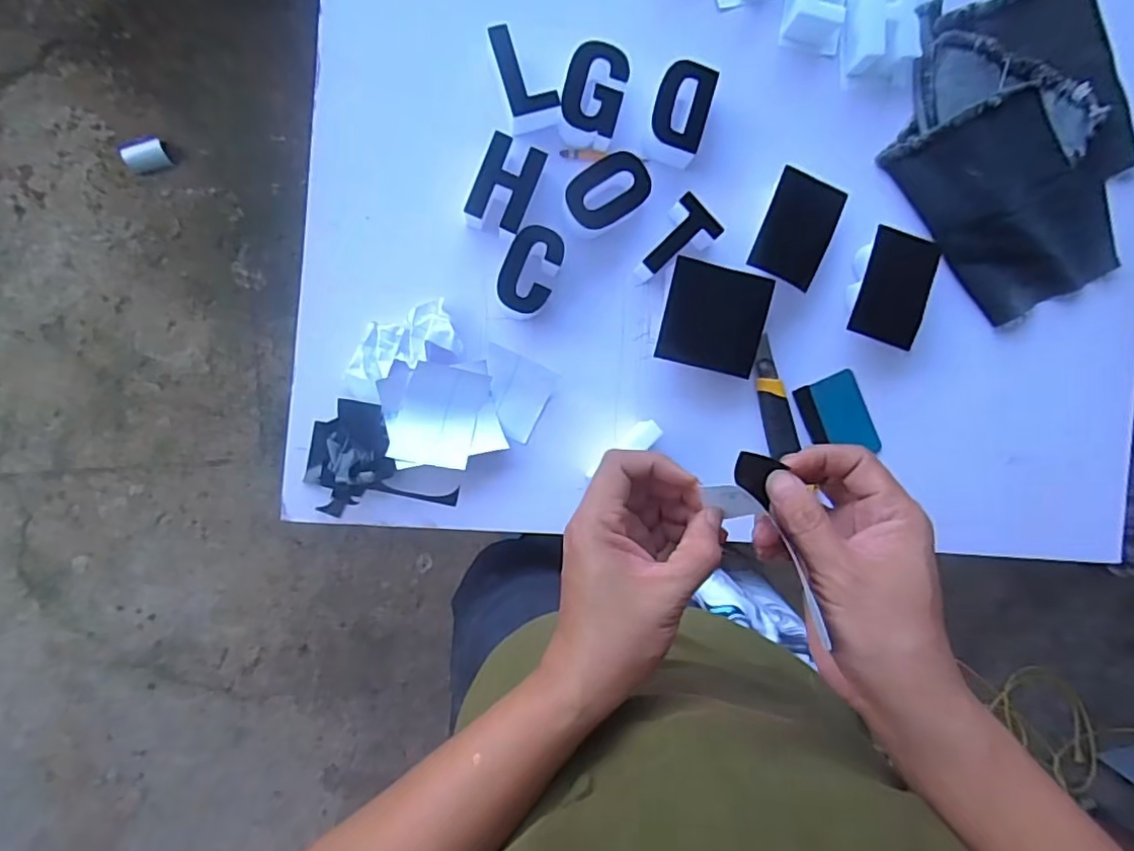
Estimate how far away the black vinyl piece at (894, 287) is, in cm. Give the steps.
Endpoints: (912, 234), (877, 341)
True size: about 11.4 cm
Apparent size = sqrt((912 - 877)^2 + (341 - 234)^2) = 113 px
Focal length: about 600 px
Distance from the camera = focal length * true size / apparent size = 600 * 11.4 / 113 = 60.5 cm
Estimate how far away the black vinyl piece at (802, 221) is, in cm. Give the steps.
Endpoints: (819, 179), (775, 277)
True size: about 10.8 cm
Apparent size = sqrt((819 - 775)^2 + (277 - 179)^2) = 107 px
Distance from the camera = focal length * true size / apparent size = 600 * 10.8 / 107 = 60.6 cm
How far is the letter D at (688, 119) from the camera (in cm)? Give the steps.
Endpoints: (695, 62), (665, 162)
True size: about 10.5 cm
Apparent size = sqrt((695 - 665)^2 + (162 - 62)^2) = 104 px
Distance from the camera = focal length * true size / apparent size = 600 * 10.5 / 104 = 60.6 cm
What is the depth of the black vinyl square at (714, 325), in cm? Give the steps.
Endpoints: (727, 268), (701, 368)
True size: about 10.3 cm
Apparent size = sqrt((727 - 701)^2 + (368 - 268)^2) = 103 px
Distance from the camera = focal length * true size / apparent size = 600 * 10.3 / 103 = 60.0 cm
